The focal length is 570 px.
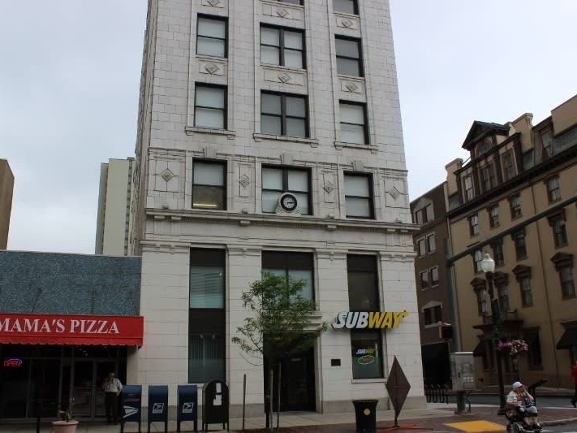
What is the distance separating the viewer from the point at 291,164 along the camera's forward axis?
26.3 m

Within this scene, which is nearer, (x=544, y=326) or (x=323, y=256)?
(x=323, y=256)

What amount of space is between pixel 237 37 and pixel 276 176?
7.06 metres

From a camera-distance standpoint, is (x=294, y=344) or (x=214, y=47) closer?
(x=294, y=344)

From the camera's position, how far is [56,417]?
21.8 metres

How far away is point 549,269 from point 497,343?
76.2 ft

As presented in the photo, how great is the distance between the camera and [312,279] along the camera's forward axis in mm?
25355

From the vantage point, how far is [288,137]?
87.3ft

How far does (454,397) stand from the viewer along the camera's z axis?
124ft

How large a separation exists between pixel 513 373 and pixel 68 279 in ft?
116

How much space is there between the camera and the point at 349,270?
2595 centimetres

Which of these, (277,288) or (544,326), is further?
(544,326)

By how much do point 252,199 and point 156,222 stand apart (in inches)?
170

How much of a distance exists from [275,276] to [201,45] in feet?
43.3

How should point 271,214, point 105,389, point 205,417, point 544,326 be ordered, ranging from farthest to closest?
point 544,326 → point 271,214 → point 105,389 → point 205,417

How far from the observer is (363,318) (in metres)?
24.8

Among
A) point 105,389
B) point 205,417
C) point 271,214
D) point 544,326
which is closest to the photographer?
point 205,417

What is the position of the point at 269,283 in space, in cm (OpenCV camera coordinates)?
(-65, 222, 1912)

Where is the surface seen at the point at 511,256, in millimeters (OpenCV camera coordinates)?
(17871, 3185, 46073)

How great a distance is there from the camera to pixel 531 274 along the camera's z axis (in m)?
43.6

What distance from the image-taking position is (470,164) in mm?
51904

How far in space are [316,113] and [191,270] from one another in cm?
973

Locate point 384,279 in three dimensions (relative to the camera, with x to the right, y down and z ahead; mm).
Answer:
(4348, 2875, 26073)
